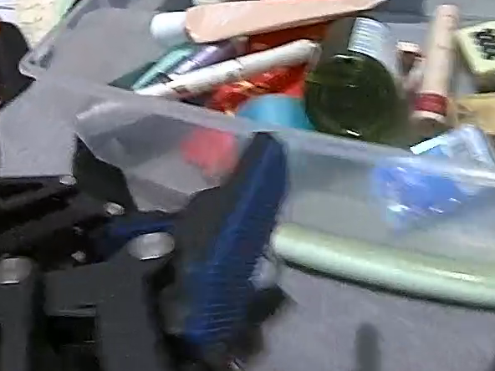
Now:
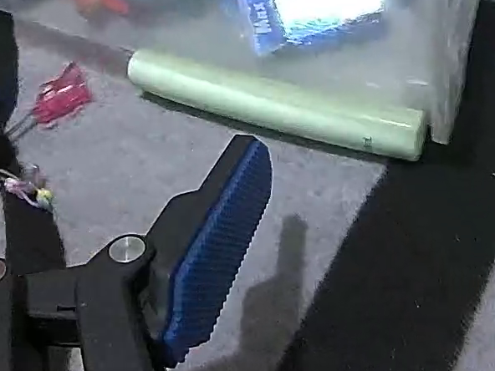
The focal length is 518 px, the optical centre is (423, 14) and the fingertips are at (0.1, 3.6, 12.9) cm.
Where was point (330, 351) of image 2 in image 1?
out of view
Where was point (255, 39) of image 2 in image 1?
[388, 215]
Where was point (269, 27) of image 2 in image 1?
[402, 206]
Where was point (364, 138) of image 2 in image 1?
out of view
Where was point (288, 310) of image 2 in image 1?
out of view
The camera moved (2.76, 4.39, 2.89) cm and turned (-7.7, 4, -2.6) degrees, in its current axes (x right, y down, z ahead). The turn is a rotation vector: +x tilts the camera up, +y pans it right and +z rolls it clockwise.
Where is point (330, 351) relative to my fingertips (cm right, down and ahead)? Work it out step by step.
In image 1: out of view, so can't triangulate
Estimated depth ≈ 11.2 cm
Right of the camera ≈ -2.4 cm
Down from the camera ≈ 8.8 cm
Offset = (right, down, depth) - fingertips = (-2.4, 8.8, 11.2) - (0.1, 3.6, 12.9) = (-2.5, 5.2, -1.7) cm
Between the fingers? no
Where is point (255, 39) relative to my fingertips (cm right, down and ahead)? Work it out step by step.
In image 1: (388, 215)
Lens distortion: too large to triangulate
Estimated depth ≈ 14.1 cm
Right of the camera ≈ -4.8 cm
Down from the camera ≈ 0.7 cm
Offset = (right, down, depth) - fingertips = (-4.8, 0.7, 14.1) - (0.1, 3.6, 12.9) = (-4.9, -2.9, 1.2) cm
Between the fingers? no
